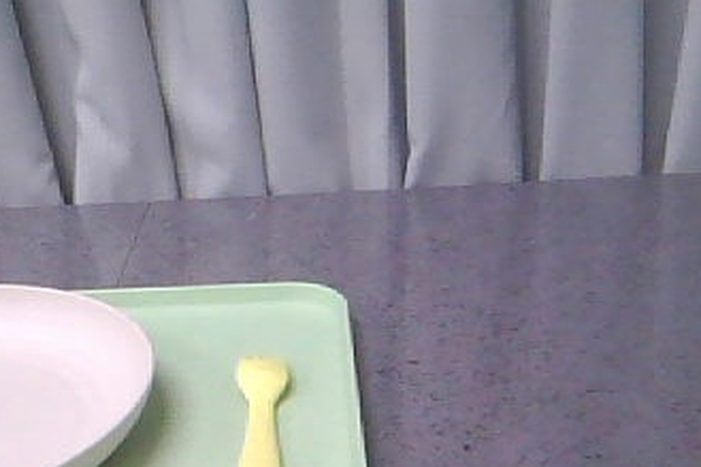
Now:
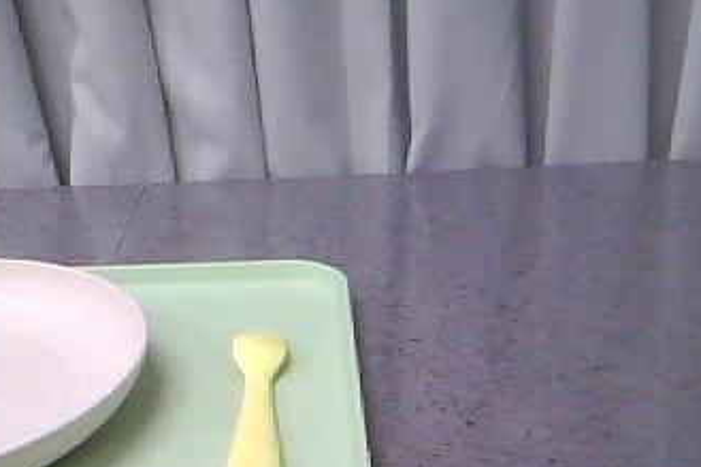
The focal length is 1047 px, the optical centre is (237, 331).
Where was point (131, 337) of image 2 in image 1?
[138, 364]
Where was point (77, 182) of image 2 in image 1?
[82, 200]
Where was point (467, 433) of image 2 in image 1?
[464, 458]
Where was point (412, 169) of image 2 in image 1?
[410, 185]
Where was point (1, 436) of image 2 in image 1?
[13, 463]
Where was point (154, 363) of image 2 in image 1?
[160, 389]
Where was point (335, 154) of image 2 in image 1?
[335, 170]
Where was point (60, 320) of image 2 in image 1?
[68, 345]
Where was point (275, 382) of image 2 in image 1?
[278, 407]
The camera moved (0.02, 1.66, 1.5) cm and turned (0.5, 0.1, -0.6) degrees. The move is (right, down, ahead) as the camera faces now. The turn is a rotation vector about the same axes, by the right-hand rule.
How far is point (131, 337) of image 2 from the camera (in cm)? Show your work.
Same point in image 1: (138, 364)
Lens distortion: small
With the camera's turn undone = (138, 364) rotated by (-0.5, -0.1, 0.6) degrees = (136, 372)
Disparity in y = 372 − 337 = 35 px
Pixels from centre = 372 − 331 = 41 px
Depth = (focal length × move down − pixels from centre × move ahead) ÷ disparity = (1047 × 1.66 − 41 × 1.5) ÷ 35 = (1738.02 − 61.5) ÷ 35 = 1676.52 ÷ 35 = 47.9 cm
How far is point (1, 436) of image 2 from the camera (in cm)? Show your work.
Same point in image 1: (13, 463)
Lens distortion: small
With the camera's turn undone = (13, 463) rotated by (-0.5, -0.1, 0.6) degrees = (9, 470)
Disparity in y = 470 − 436 = 34 px
Pixels from centre = 470 − 331 = 139 px
Depth = (focal length × move down − pixels from centre × move ahead) ÷ disparity = (1047 × 1.66 − 139 × 1.5) ÷ 34 = (1738.02 − 208.5) ÷ 34 = 1529.52 ÷ 34 = 45.0 cm
